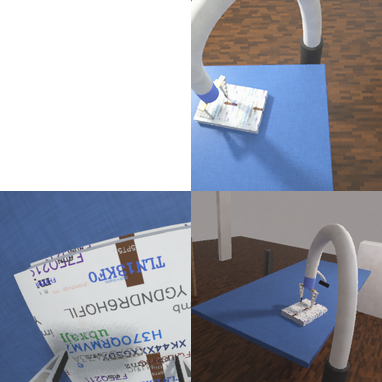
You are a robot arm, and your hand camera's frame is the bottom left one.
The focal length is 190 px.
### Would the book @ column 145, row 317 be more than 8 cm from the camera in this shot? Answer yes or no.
yes

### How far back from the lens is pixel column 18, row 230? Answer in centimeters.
About 14.4 cm.

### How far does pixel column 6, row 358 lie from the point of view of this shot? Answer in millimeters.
About 214 mm.

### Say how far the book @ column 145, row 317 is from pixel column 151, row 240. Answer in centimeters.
Approximately 5.1 cm.

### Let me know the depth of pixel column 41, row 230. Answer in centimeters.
It's about 14.1 cm away.

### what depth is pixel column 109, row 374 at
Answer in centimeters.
Looks like 15.4 cm.

